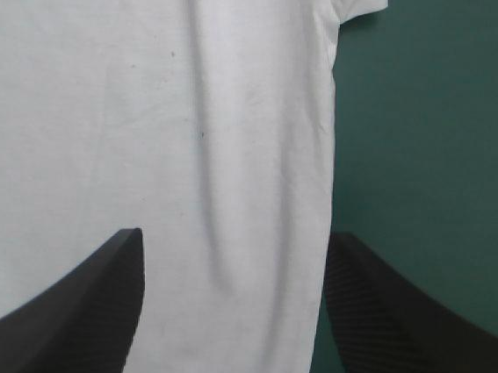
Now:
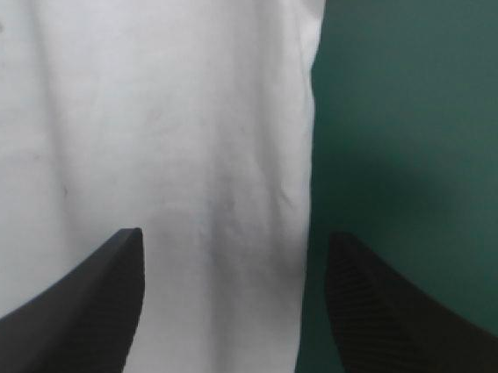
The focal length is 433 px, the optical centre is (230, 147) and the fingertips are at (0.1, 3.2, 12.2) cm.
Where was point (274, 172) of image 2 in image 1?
[315, 116]
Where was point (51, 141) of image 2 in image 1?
[195, 111]
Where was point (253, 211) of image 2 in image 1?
[304, 140]
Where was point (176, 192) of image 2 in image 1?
[261, 136]
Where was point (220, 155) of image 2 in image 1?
[285, 114]
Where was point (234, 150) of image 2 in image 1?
[293, 109]
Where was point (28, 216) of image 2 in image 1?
[178, 152]
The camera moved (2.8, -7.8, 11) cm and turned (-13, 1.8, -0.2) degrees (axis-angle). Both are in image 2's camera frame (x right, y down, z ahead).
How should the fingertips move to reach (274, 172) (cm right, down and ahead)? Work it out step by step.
In image 1: (315, 116)
Lens distortion: small
With the camera's turn undone = (315, 116) rotated by (13, -1.8, 0.2) degrees = (305, 15)
Disparity in y = 15 - 172 = -157 px
Pixels from centre = 15 - 147 = -132 px
Depth = (focal length × move down - pixels from centre × move ahead) / disparity = (433 × (-7.8) - (-132) × 11) / (-157) = (-3377.4 - (-1452)) / (-157) = -1925.4 / (-157) = 12.3 cm
Right of the camera = (x - centre x) × depth / focal length = (274 - 230) × 12.3 / 433 = 1.2 cm
Down from the camera = (y - centre y) × depth / focal length = (172 - 147) × 12.3 / 433 = 0.7 cm
From the fingertips = (right, down, depth) - fingertips = (1.2, 0.7, 12.3) - (0.1, 3.2, 12.2) = (1.1, -2.5, 0.1) cm
Between the fingers? no
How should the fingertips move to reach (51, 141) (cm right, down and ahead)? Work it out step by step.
In image 1: (195, 111)
Lens distortion: small
With the camera's turn undone = (195, 111) rotated by (13, -1.8, 0.2) degrees = (180, 8)
Disparity in y = 8 - 141 = -133 px
Pixels from centre = 8 - 147 = -139 px
Depth = (focal length × move down - pixels from centre × move ahead) / disparity = (433 × (-7.8) - (-139) × 11) / (-133) = (-3377.4 - (-1529)) / (-133) = -1848.4 / (-133) = 13.9 cm
Right of the camera = (x - centre x) × depth / focal length = (51 - 230) × 13.9 / 433 = -5.7 cm
Down from the camera = (y - centre y) × depth / focal length = (141 - 147) × 13.9 / 433 = -0.2 cm
From the fingertips = (right, down, depth) - fingertips = (-5.7, -0.2, 13.9) - (0.1, 3.2, 12.2) = (-5.8, -3.4, 1.7) cm
Between the fingers? no
